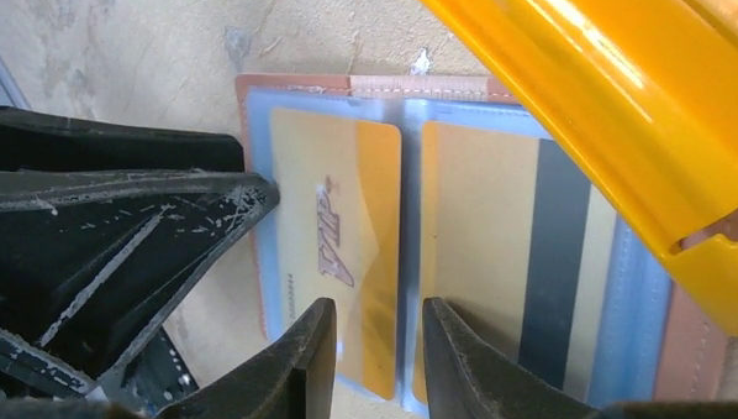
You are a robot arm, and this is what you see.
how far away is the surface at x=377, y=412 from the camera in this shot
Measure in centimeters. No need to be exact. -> Around 19 centimeters.
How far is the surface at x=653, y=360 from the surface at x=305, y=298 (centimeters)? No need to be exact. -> About 12 centimeters, straight-line.
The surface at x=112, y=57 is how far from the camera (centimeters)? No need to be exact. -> That's 27 centimeters.
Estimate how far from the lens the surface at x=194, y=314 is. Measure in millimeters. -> It's 274 millimeters away.
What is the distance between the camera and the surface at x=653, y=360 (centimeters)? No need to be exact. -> 11 centimeters or so.
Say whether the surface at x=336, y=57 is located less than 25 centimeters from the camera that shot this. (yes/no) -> yes
